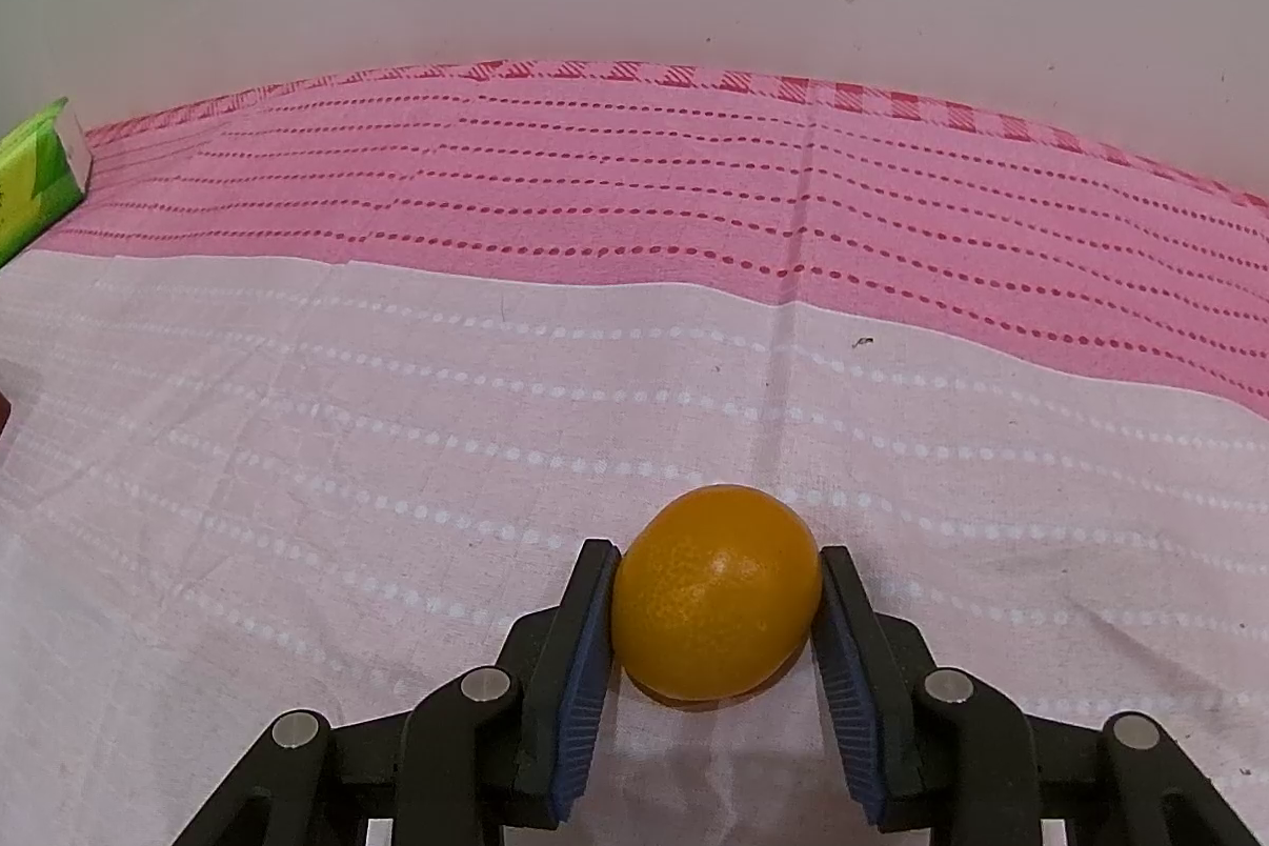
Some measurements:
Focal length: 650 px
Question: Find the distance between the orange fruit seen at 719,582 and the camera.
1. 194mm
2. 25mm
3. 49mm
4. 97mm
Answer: 4

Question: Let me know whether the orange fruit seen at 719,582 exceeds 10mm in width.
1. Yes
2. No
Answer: 1

